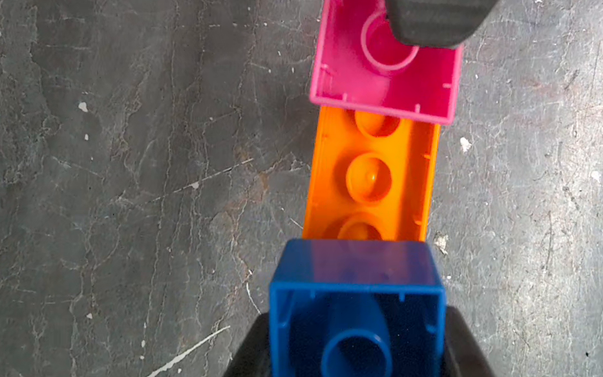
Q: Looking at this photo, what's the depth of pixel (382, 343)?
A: approximately 8.4 centimetres
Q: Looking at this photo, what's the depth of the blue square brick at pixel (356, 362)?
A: approximately 9.2 centimetres
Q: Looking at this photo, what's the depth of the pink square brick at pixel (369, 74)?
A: approximately 9.6 centimetres
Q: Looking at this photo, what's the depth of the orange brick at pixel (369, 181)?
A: approximately 11.1 centimetres
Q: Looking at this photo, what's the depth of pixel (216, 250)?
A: approximately 26.5 centimetres
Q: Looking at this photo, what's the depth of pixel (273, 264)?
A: approximately 26.0 centimetres
